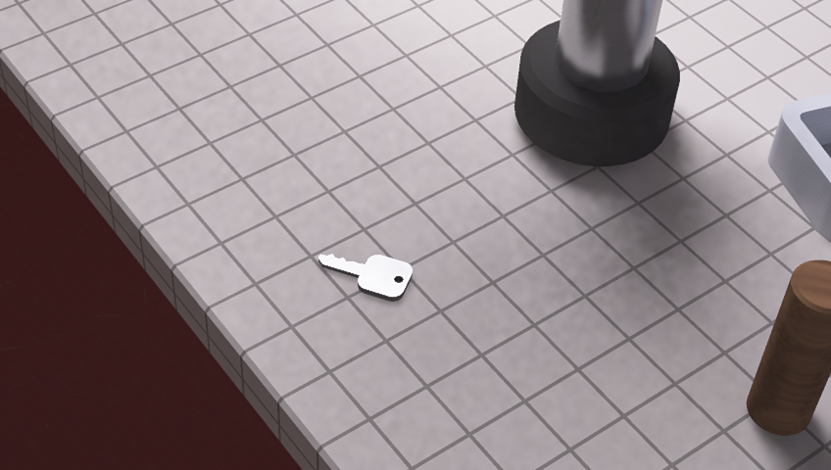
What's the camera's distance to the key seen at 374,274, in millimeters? About 600 millimetres
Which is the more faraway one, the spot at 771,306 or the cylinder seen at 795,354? The spot at 771,306
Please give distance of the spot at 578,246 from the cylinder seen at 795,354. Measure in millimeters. About 125 millimetres
